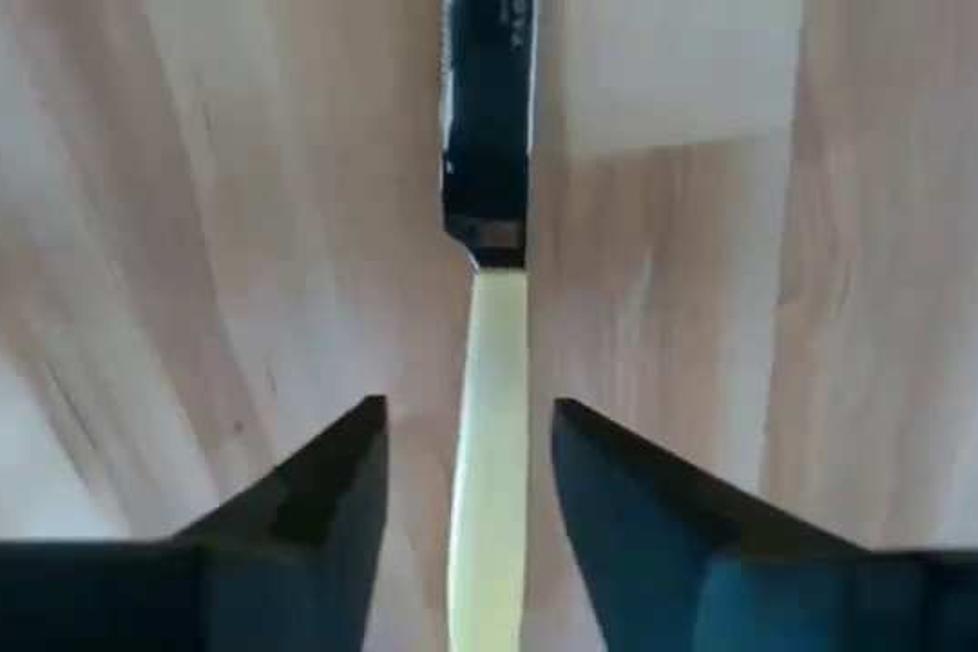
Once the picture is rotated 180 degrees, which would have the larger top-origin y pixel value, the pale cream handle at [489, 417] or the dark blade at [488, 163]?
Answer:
the dark blade
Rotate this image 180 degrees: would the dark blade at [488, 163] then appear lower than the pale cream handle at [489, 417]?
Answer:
yes
